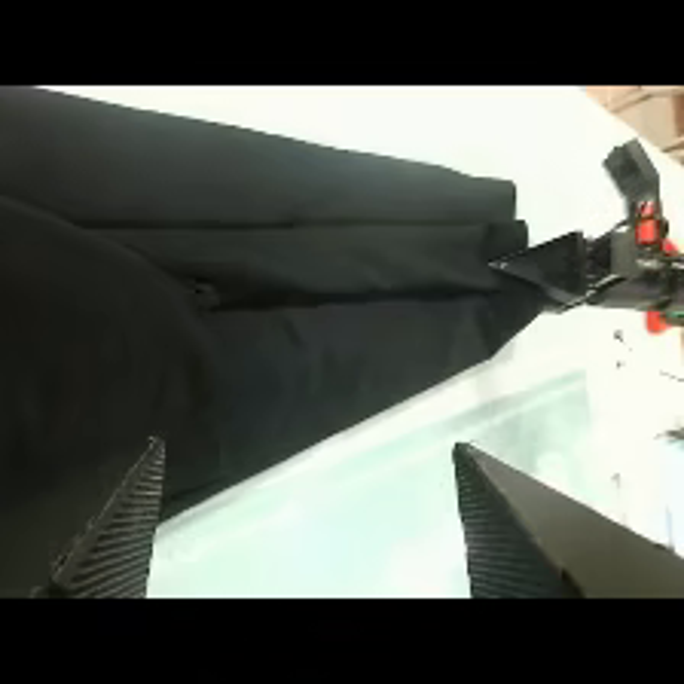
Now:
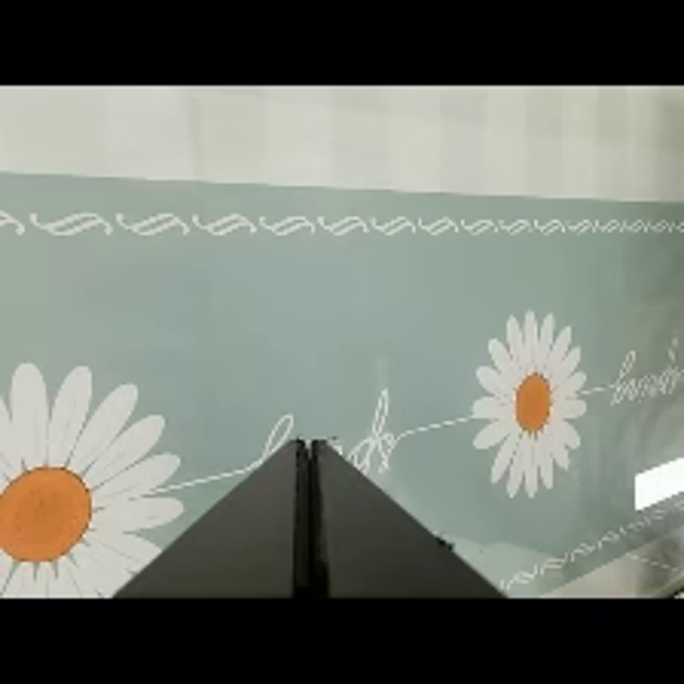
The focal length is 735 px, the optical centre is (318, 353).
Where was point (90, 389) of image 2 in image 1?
out of view
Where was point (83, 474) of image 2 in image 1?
out of view
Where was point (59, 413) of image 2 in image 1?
out of view
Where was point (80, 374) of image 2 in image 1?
out of view
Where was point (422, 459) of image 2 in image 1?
out of view
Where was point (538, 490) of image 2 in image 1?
out of view
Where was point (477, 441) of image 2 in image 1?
out of view
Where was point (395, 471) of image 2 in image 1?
out of view
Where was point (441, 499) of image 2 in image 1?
out of view
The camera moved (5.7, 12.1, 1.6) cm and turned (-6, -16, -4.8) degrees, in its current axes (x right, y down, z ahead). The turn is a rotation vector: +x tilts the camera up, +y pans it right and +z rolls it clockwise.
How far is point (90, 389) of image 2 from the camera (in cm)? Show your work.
Match in image 1: out of view, so can't triangulate
Depth ≈ 29.3 cm
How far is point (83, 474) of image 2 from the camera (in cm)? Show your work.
Match in image 1: out of view, so can't triangulate
Depth ≈ 29.3 cm
